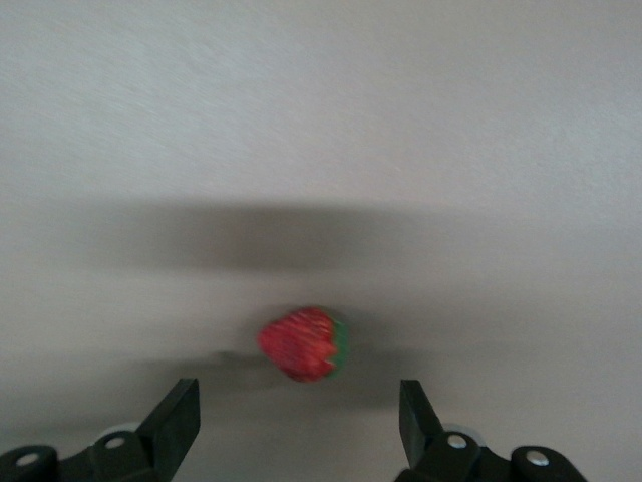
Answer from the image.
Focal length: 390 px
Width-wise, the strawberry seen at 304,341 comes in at 3 centimetres.
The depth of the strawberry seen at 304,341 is 17 centimetres.
